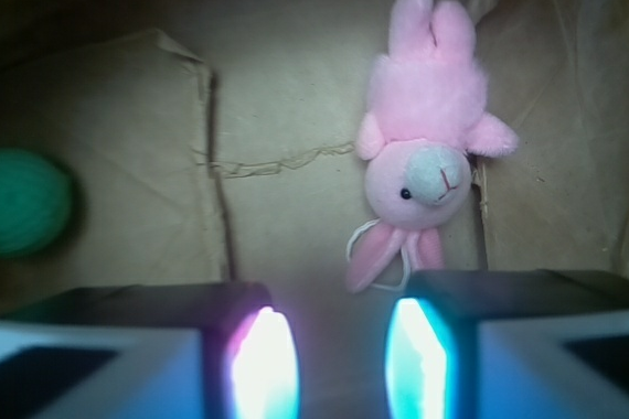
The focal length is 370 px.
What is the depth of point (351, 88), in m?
0.147
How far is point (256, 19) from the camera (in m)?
0.147
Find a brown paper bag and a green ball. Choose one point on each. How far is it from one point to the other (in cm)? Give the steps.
Brown paper bag: pixel (286, 118), depth ~ 14.7 cm
Green ball: pixel (25, 203), depth ~ 12.3 cm
Gap across the image ~ 9.7 cm
Depth gap = 14.7 - 12.3 = 2.4 cm
Distance = sqrt(gap across the image**2 + depth gap**2) = sqrt(9.7**2 + 2.4**2) = 10.0 cm
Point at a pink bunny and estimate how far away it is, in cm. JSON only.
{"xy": [427, 133], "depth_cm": 11.8}
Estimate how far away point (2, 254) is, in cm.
12.4
